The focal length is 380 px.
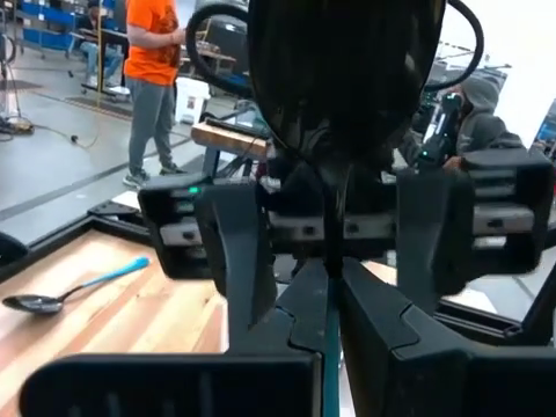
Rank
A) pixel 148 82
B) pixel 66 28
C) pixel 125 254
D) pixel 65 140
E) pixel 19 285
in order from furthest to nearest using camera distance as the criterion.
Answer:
pixel 66 28 → pixel 65 140 → pixel 148 82 → pixel 125 254 → pixel 19 285

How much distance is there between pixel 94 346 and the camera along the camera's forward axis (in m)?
0.407

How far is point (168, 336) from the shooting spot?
44.5 cm

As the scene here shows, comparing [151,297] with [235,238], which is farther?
[151,297]

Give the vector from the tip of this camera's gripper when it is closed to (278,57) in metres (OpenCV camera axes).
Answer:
(-0.015, -0.065, 0.003)

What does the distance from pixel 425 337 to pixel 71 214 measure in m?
2.780

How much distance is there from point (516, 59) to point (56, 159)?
5227 millimetres

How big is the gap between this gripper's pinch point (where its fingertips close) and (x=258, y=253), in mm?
41

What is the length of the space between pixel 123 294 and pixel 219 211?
1.308ft

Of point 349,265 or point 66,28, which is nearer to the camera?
point 349,265

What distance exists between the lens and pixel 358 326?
0.074m

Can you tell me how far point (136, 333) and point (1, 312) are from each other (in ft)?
0.471

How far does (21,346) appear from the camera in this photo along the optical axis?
387 millimetres

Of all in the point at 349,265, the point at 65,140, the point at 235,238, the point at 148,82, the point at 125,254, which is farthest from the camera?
the point at 65,140

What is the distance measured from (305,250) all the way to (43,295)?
404 millimetres

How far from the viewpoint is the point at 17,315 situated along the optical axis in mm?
422

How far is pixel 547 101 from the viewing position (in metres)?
4.606

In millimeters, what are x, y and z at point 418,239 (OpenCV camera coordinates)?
(52, 11, 135)

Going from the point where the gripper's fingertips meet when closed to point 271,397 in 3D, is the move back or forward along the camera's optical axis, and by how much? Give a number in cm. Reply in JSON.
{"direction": "back", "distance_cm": 7.3}

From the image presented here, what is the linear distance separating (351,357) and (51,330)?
0.435 meters

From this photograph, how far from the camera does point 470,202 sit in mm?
145

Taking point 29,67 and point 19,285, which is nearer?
point 19,285

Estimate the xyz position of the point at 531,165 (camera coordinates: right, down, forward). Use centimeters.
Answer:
(10.3, -1.8, 14.7)

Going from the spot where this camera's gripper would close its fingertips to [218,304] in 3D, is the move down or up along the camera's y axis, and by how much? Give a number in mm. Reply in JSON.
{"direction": "down", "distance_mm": 113}

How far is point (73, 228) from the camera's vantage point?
23.21 inches

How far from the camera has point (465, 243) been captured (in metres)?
0.152

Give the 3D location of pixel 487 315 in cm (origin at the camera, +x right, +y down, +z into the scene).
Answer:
(35.6, 18.2, 61.6)
